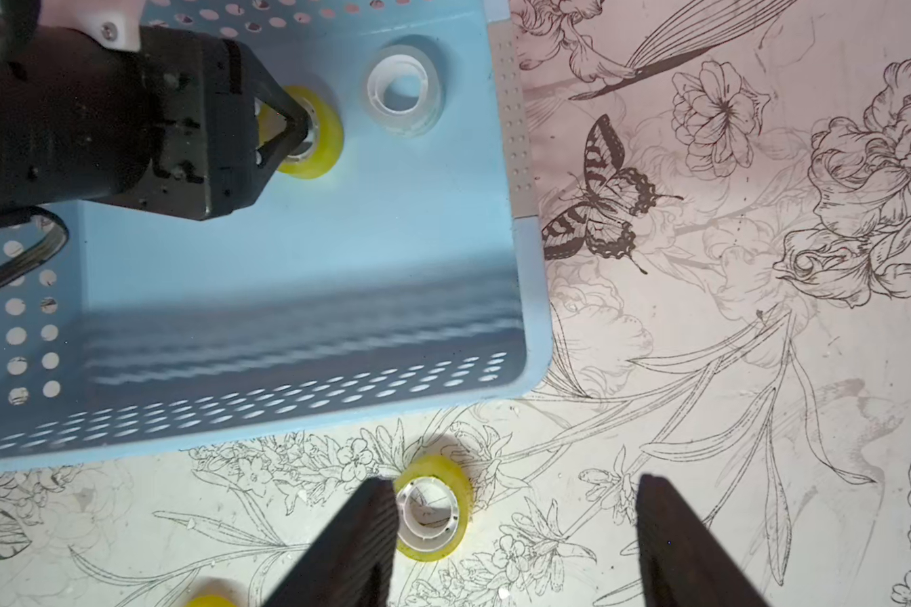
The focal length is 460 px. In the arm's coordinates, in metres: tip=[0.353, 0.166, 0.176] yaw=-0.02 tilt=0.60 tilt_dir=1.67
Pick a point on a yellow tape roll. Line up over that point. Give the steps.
Yellow tape roll: at (433, 486)
Going straight down, the gripper lands at: (540, 383)
Gap right in the picture ~ -0.061 m
Gap up in the picture ~ -0.055 m
Picture right, in the arm's axes = (cos(yaw), sin(yaw)) = (cos(-0.02), sin(-0.02)) = (1.000, -0.020)
Picture up, in the arm's axes = (-sin(yaw), cos(yaw)) = (0.020, 1.000)
Move = gap right * picture right + gap up * picture up = -0.061 * (1.000, -0.020) + (-0.055) * (0.020, 1.000) = (-0.062, -0.054) m
New position = tip + move = (0.353, 0.166) + (-0.062, -0.054) = (0.291, 0.112) m
Length of the move = sqrt((-0.062)**2 + (-0.054)**2) = 0.082 m
Lined up before the move (within 0.02 m)? 0.082 >= 0.02, so no
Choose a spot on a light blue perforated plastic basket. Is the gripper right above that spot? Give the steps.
Light blue perforated plastic basket: at (352, 300)
Going straight down, the gripper lands at: (540, 383)
Gap right in the picture ~ -0.111 m
Gap up in the picture ~ 0.043 m
Picture right, in the arm's axes = (cos(yaw), sin(yaw)) = (cos(-0.02), sin(-0.02)) = (1.000, -0.020)
Picture up, in the arm's axes = (-sin(yaw), cos(yaw)) = (0.020, 1.000)
Move = gap right * picture right + gap up * picture up = -0.111 * (1.000, -0.020) + 0.043 * (0.020, 1.000) = (-0.110, 0.045) m
New position = tip + move = (0.353, 0.166) + (-0.110, 0.045) = (0.243, 0.211) m
Length of the move = sqrt((-0.110)**2 + 0.045**2) = 0.119 m
Lined up (within 0.02 m)? 0.119 >= 0.02, so no
